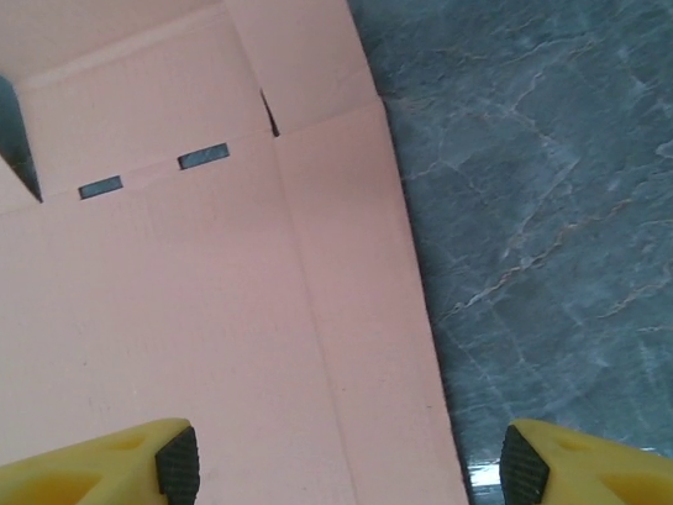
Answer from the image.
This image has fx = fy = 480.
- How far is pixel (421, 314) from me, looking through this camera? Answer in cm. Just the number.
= 15.6
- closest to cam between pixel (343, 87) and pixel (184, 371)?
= pixel (343, 87)
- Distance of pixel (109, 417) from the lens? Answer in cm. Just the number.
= 19.5
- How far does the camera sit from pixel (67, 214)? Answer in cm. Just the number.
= 18.9
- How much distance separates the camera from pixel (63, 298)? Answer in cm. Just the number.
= 19.4
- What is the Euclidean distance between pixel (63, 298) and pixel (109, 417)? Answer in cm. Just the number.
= 5.2
